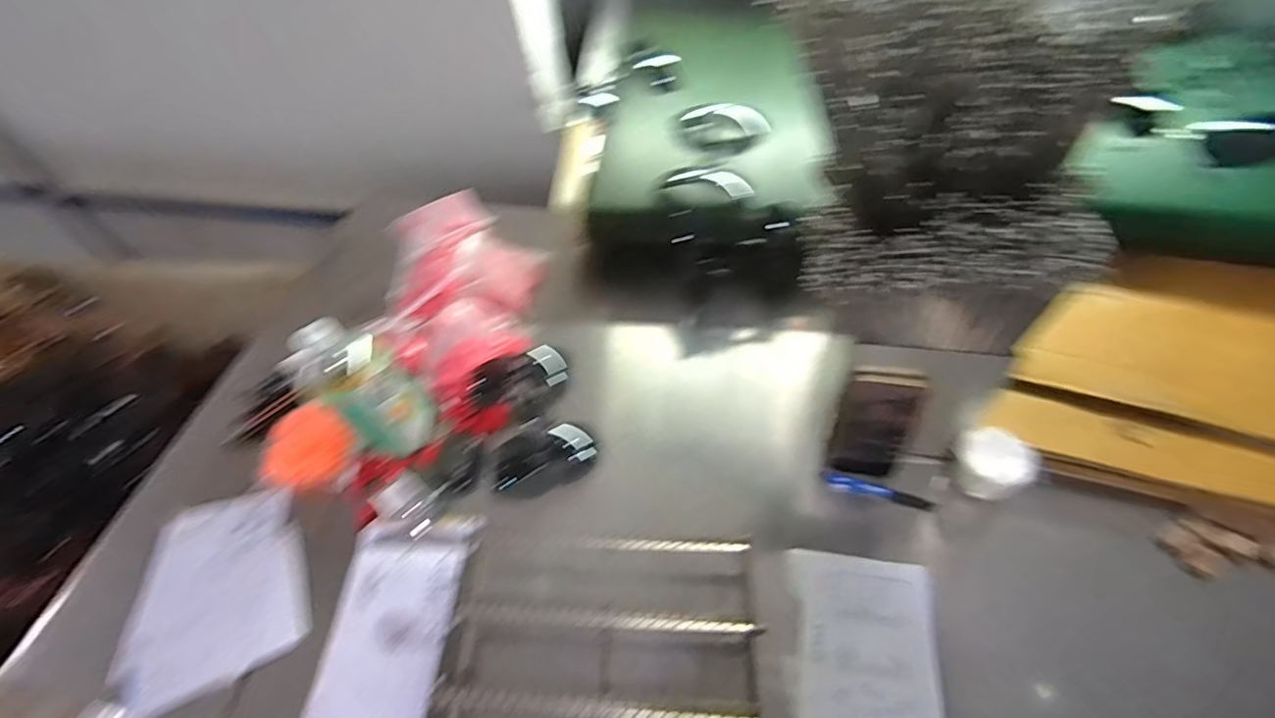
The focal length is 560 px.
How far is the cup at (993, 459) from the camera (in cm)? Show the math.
Edge pixels: (955, 463), (1041, 463)
True size ≈ 9.7 cm
Size in the image = 1041 - 955 = 86 px
Distance from the camera = focal length · true size / size in the image = 560 · 9.7 / 86 = 63.2 cm
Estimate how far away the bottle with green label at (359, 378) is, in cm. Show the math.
Edge pixels: (301, 327), (423, 448)
True size ≈ 20.6 cm
Size in the image = √((423 - 301)² + (448 - 327)²) = 172 px
Distance from the camera = focal length · true size / size in the image = 560 · 20.6 / 172 = 67.1 cm
